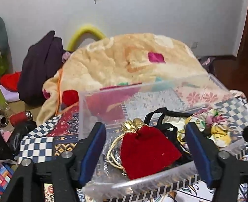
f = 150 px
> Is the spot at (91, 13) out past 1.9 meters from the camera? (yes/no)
no
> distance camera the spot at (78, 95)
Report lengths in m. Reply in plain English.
Judging by eye, the spot at (78, 95) is 0.576 meters from the camera.
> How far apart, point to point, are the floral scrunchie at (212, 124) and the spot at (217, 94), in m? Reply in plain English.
Measured point to point, the floral scrunchie at (212, 124) and the spot at (217, 94) are 0.087 meters apart.
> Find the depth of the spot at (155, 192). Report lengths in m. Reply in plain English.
The distance between the lens and the spot at (155, 192) is 0.188 meters.
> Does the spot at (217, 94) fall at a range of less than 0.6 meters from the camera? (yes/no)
yes
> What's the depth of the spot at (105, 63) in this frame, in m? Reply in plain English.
In this image, the depth of the spot at (105, 63) is roughly 0.700 meters.
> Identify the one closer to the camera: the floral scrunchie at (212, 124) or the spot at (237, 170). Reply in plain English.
The floral scrunchie at (212, 124) and the spot at (237, 170) differ in depth, and the closer of them is the spot at (237, 170).
